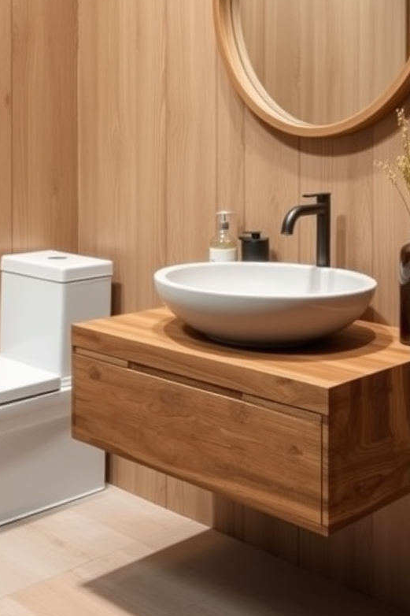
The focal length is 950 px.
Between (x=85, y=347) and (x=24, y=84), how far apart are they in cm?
109

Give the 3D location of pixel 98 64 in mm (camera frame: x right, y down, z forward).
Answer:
(-340, -778, 2994)

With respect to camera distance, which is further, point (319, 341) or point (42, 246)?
point (42, 246)

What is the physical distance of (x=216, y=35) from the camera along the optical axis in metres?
2.56

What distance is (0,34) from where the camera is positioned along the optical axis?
2895 mm

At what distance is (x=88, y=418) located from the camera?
2.30 meters

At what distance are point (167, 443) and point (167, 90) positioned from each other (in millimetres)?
1136

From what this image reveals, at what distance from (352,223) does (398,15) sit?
51 centimetres

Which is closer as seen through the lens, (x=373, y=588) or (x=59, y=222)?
(x=373, y=588)

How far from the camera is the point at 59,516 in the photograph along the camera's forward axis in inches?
113

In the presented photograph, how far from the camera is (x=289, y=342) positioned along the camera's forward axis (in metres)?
2.00

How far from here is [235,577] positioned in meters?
2.51

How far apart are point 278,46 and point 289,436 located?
109 centimetres

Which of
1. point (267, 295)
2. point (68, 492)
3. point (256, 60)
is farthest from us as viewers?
point (68, 492)

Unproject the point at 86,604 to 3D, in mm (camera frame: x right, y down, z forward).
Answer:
(-283, 705, 2373)

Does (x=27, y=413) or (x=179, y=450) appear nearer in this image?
(x=179, y=450)

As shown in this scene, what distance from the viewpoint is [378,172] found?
2.27 meters

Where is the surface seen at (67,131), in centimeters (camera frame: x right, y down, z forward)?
(-45, -58, 310)

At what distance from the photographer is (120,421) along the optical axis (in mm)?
2215

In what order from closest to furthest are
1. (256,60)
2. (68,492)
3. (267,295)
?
(267,295) < (256,60) < (68,492)

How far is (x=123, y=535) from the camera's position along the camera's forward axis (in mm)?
2748

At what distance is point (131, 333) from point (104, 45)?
3.84ft

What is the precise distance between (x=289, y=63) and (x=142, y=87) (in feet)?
1.95
